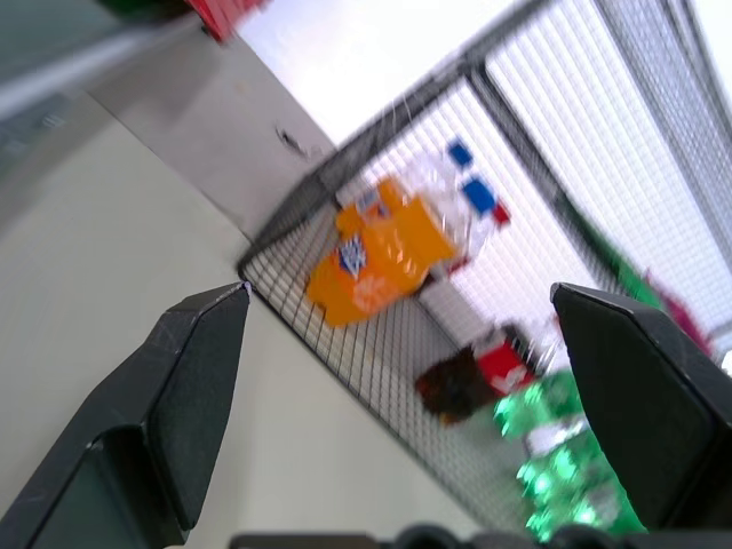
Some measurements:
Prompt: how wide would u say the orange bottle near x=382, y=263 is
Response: 61 mm

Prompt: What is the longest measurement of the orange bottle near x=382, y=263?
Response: 112 mm

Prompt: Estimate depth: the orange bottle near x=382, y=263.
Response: 338 mm

